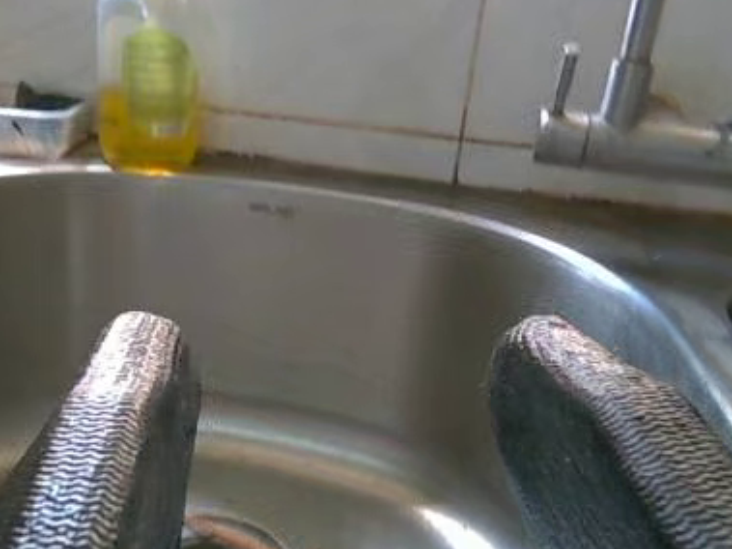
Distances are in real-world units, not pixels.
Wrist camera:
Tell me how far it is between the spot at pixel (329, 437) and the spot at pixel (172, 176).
~21 centimeters
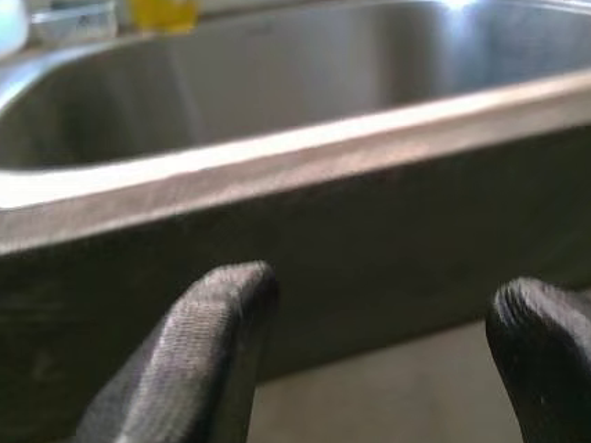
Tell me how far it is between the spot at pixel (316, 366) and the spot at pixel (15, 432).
~11 centimeters
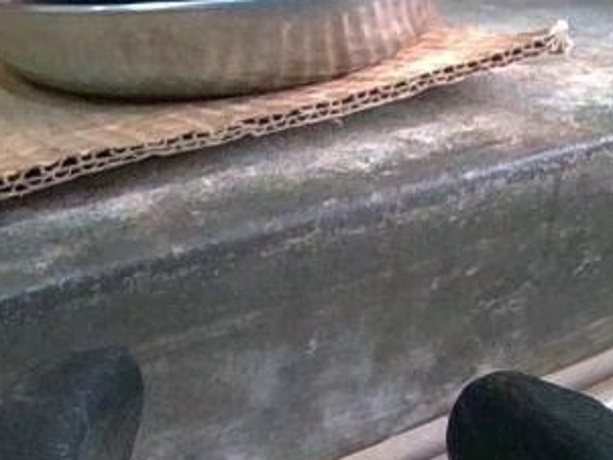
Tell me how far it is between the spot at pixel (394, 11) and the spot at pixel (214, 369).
~10 centimeters
